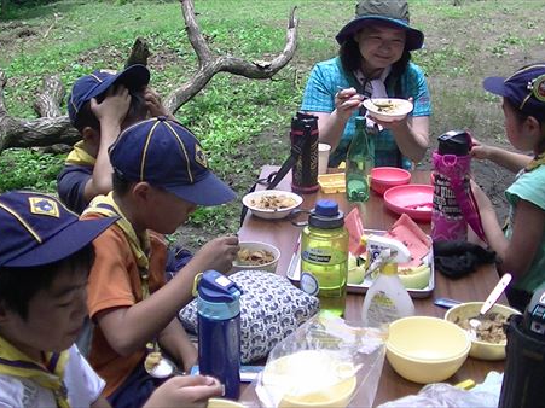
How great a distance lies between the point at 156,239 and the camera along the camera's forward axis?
2.64m

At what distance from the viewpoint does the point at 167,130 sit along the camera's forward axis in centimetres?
236

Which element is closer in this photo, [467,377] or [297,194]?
[467,377]

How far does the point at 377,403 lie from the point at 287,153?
207 inches

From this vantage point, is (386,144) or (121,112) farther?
(386,144)

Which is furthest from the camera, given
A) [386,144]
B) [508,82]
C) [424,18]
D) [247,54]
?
[424,18]

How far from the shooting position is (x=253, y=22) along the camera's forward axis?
13081mm

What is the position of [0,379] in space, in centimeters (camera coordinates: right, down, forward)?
(-67, 44, 171)

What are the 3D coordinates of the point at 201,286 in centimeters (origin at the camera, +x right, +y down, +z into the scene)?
(-19, 22, 179)

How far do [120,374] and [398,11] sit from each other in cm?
245

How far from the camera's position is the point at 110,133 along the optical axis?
9.69ft

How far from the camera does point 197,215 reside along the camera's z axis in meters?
5.90

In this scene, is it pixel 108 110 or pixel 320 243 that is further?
pixel 108 110

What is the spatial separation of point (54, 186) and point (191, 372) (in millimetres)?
4886

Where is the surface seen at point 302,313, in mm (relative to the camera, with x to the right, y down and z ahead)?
(94, 340, 2125)

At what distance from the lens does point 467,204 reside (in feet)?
8.88

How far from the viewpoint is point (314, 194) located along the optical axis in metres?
3.36

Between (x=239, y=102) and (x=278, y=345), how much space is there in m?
6.86

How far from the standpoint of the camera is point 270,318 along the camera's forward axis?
2.06m

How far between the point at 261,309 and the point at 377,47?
220 cm

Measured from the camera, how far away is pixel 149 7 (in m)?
16.3

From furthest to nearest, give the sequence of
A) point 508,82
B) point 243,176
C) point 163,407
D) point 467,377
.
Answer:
point 243,176
point 508,82
point 467,377
point 163,407

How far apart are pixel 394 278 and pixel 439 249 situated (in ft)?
1.81
